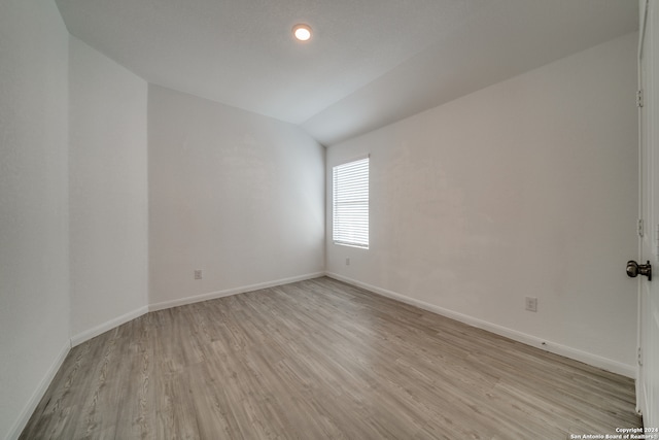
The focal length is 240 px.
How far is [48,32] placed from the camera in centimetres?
174

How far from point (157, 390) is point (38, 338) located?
32.6 inches

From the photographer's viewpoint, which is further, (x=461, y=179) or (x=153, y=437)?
(x=461, y=179)

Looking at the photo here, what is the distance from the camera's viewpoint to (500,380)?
165 centimetres

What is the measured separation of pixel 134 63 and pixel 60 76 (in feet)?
2.34

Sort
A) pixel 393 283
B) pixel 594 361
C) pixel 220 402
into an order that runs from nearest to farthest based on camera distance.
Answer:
1. pixel 220 402
2. pixel 594 361
3. pixel 393 283

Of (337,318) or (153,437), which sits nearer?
(153,437)

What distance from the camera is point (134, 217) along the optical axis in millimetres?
2656

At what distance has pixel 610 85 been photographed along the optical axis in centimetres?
171

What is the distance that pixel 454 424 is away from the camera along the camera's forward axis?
1309 mm

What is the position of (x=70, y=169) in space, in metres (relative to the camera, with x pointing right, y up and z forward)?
(-2.31, 0.45, 2.10)

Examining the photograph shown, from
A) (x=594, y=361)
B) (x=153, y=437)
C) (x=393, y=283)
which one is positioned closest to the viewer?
(x=153, y=437)

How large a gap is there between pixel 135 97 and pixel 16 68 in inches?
55.4

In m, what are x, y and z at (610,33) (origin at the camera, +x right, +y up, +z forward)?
(1.99, 1.32, 1.67)

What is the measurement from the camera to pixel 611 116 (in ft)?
5.60

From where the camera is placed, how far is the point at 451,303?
2.64 metres

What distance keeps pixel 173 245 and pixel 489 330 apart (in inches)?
147

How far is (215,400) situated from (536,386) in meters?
2.12

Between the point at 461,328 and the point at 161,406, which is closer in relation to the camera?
the point at 161,406

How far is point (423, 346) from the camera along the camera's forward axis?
6.82 ft

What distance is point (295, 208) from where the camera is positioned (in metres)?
4.13

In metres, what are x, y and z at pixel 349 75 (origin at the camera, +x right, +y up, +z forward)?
(0.22, 1.61, 2.62)

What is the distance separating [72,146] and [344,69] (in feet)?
8.76
